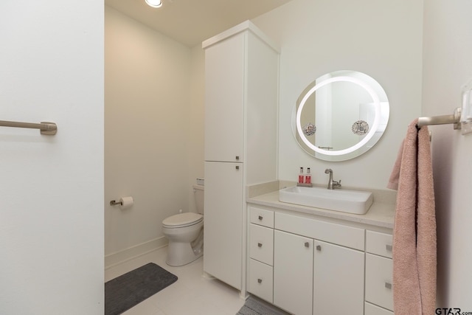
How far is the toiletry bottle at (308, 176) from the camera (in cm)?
185.9
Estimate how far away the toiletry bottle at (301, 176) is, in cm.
189.0
